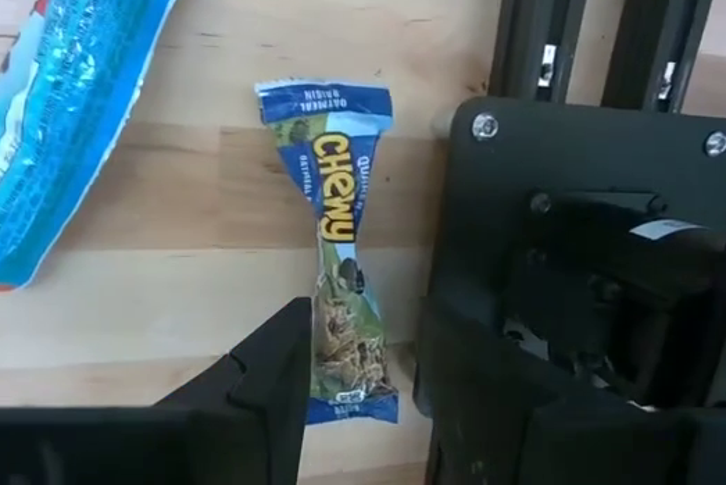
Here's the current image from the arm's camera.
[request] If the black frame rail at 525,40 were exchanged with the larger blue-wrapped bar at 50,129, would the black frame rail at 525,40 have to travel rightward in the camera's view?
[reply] no
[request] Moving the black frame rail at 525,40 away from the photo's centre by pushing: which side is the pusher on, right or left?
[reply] left
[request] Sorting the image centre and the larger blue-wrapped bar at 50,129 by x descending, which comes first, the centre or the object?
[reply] the centre
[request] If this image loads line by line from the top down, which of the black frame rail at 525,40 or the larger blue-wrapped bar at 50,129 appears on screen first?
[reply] the black frame rail
